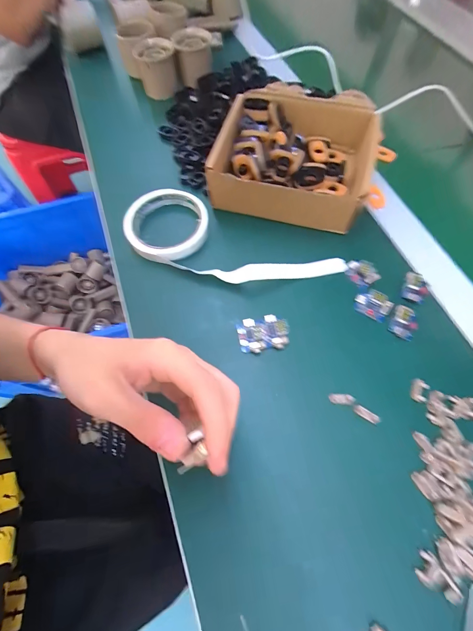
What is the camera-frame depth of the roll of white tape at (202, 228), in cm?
31.2
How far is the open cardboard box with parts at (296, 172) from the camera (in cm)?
33.7
